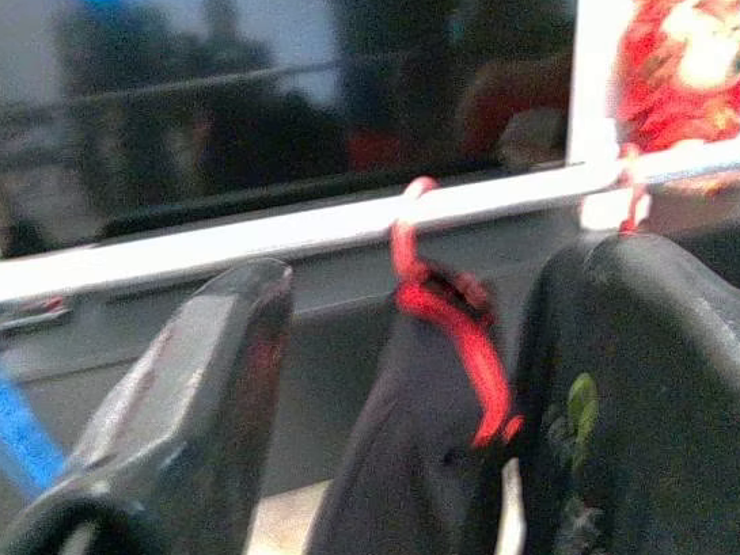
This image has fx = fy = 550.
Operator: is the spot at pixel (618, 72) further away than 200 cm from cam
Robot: No.
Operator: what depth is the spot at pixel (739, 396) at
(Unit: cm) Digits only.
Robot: 6
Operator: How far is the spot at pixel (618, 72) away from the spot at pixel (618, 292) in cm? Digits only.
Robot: 120
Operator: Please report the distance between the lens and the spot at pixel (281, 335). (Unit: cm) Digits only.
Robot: 9
